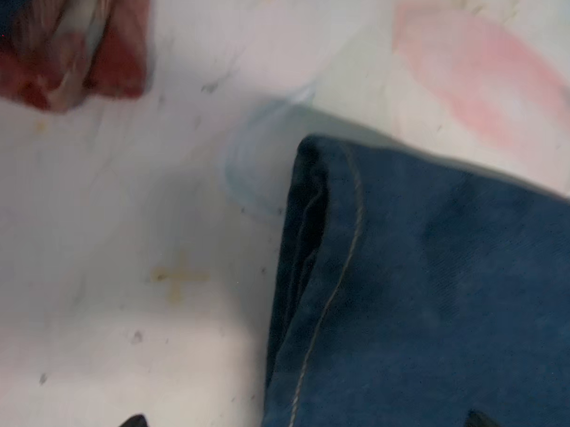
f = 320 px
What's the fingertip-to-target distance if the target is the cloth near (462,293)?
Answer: It measures 11.4 centimetres.
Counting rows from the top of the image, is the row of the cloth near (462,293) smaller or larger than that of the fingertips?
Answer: The row number is smaller for the cloth near (462,293).
